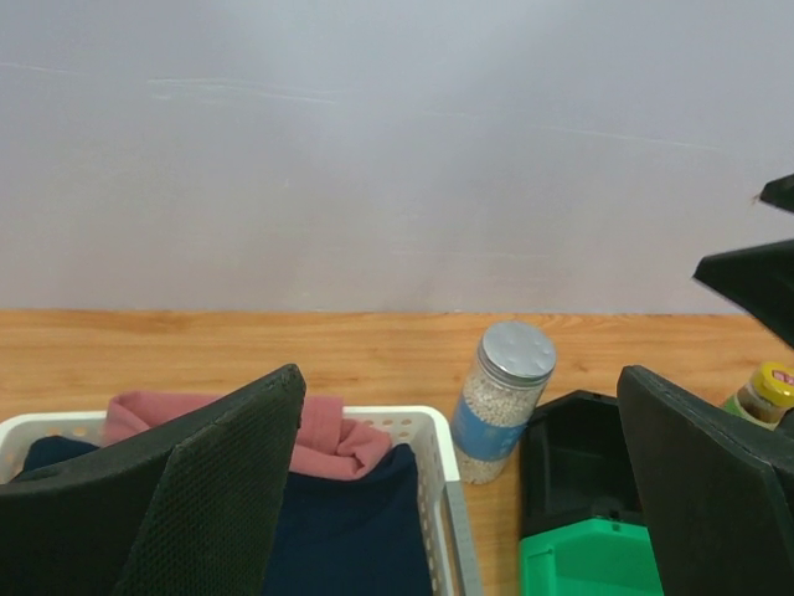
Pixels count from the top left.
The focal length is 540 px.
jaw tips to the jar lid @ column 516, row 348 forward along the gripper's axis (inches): 5.8
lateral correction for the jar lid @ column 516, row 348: right
